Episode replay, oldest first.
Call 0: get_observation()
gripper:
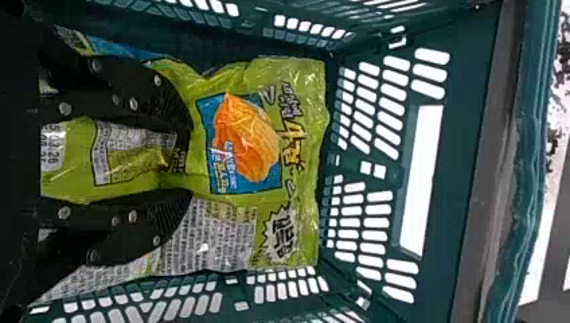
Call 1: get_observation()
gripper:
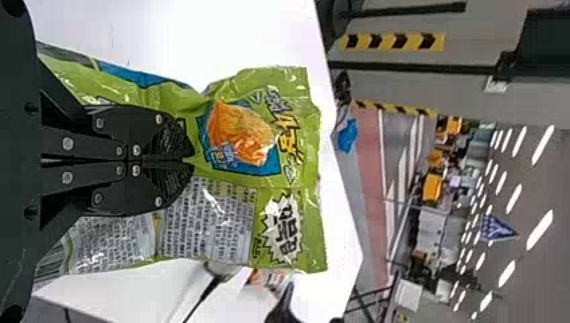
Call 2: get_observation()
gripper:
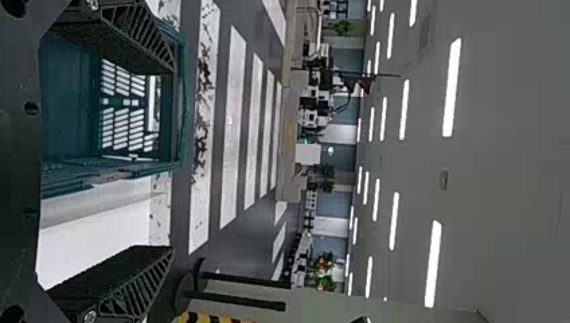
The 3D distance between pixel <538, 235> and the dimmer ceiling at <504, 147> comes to 0.8 metres.
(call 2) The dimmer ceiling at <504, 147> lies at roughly 2.6 metres from the camera.
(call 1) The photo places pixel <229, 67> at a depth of 0.4 metres.
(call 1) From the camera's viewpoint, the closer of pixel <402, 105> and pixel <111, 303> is pixel <111, 303>.
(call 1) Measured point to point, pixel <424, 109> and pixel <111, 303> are 2.6 metres apart.
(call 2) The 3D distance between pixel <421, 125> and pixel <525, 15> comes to 2.7 metres.
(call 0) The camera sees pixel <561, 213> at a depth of 2.0 metres.
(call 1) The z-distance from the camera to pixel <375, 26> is 2.4 metres.
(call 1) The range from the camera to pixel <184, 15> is 0.3 metres.
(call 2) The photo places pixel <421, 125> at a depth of 5.1 metres.
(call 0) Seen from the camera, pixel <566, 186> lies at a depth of 2.0 metres.
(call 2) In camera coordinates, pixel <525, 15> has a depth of 2.5 metres.
